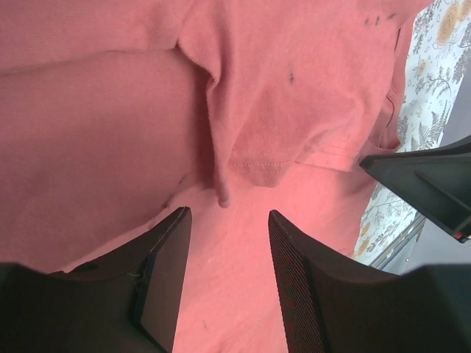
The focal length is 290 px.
Q1. left shift needed to align gripper with the cloth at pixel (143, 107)?
A1. yes

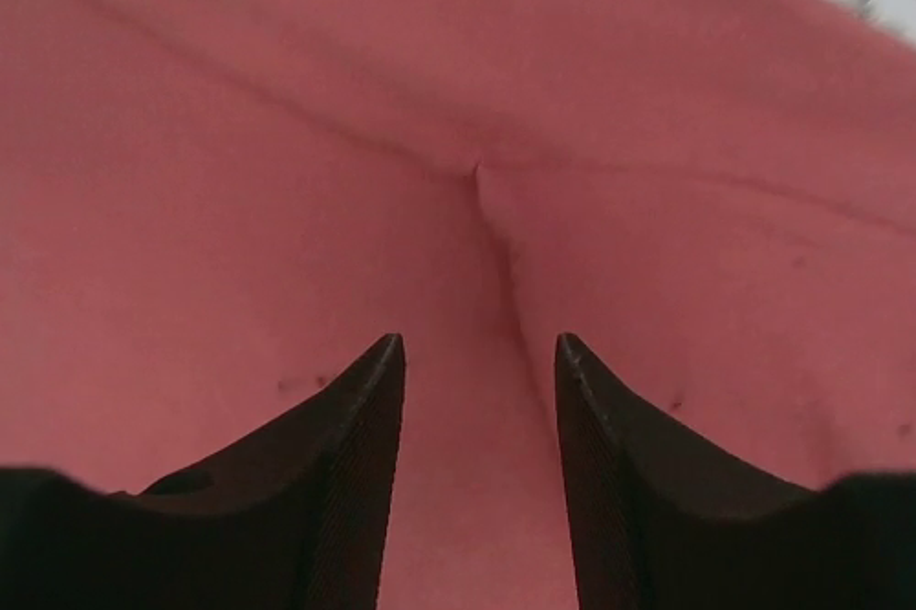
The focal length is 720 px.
Q2. left shift needed to align gripper with the red cloth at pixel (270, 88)?
A2. yes

